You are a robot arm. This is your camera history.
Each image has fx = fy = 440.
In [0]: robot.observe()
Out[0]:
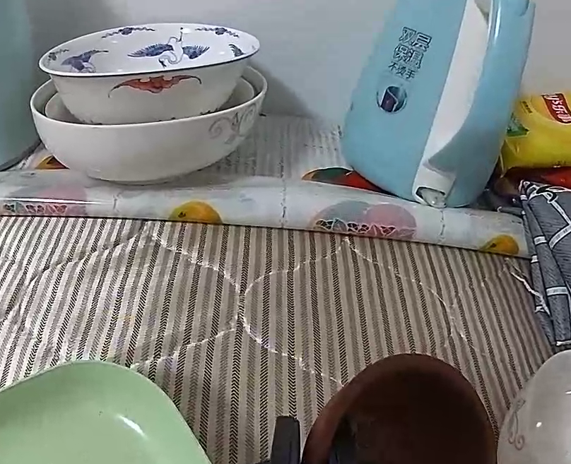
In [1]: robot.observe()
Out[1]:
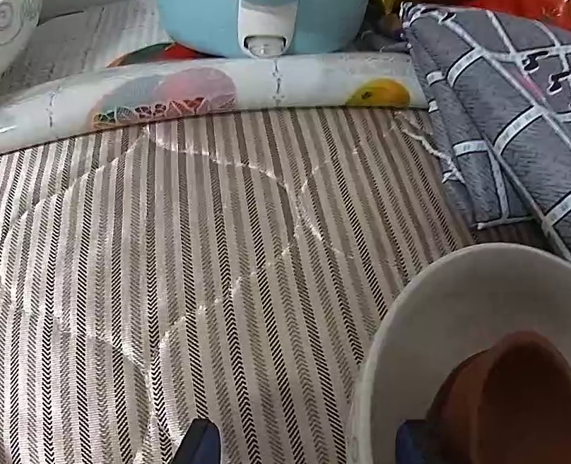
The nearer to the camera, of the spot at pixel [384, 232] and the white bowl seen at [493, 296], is the white bowl seen at [493, 296].
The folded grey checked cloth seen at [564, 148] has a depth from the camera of 6.1 inches.
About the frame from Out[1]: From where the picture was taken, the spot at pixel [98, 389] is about 5.4 inches away.
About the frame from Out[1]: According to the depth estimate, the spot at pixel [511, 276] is 5.0 inches from the camera.
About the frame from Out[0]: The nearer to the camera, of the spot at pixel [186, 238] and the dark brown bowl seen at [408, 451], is the dark brown bowl seen at [408, 451].
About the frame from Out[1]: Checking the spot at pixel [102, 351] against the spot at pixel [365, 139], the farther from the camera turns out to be the spot at pixel [365, 139].
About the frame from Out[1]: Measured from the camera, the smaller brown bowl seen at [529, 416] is 4.5 inches away.
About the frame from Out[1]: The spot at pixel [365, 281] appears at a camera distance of 6.8 inches.
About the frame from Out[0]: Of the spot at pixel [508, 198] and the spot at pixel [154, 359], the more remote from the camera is the spot at pixel [508, 198].
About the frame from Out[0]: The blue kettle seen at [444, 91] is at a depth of 10.9 inches.
